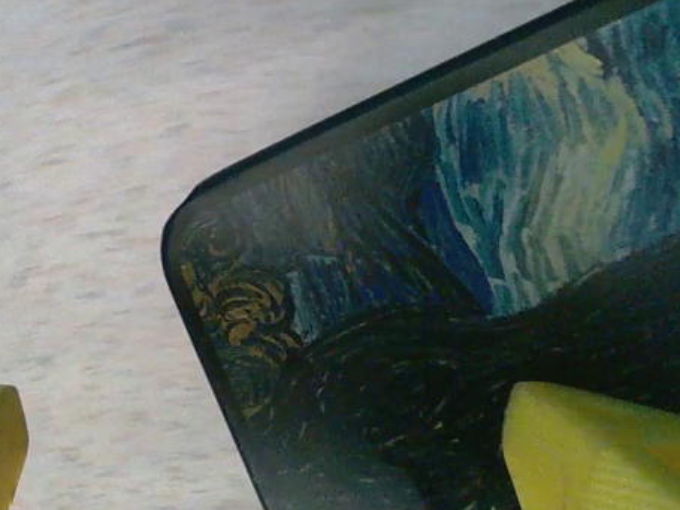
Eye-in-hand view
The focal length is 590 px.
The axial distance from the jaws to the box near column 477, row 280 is 11 mm.
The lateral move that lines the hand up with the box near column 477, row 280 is 35 mm right.
